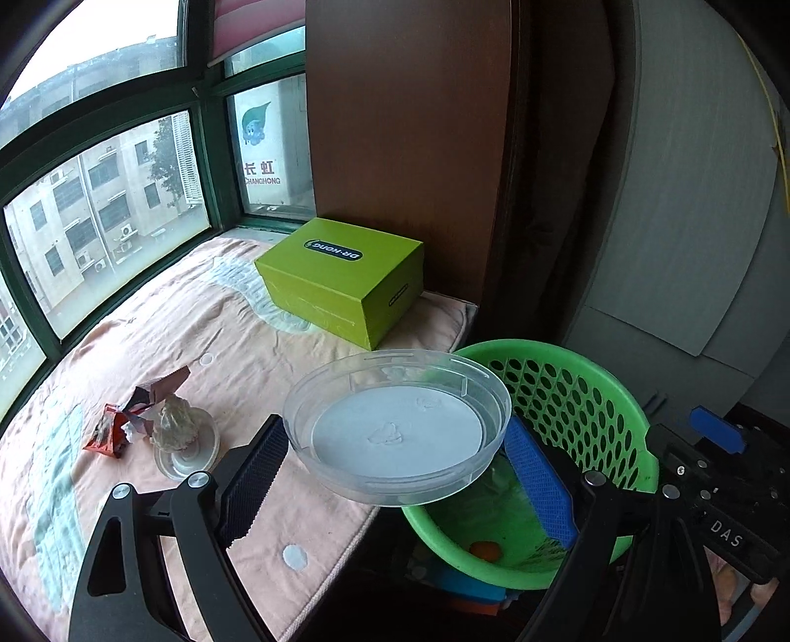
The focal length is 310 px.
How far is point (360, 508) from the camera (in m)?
0.24
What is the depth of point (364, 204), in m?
0.43
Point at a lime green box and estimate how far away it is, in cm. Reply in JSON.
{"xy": [349, 279], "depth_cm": 35.2}
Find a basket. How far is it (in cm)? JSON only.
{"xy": [577, 406], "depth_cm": 32.5}
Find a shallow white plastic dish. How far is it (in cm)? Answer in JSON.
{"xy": [388, 426], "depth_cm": 13.4}
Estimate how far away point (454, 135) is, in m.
0.31
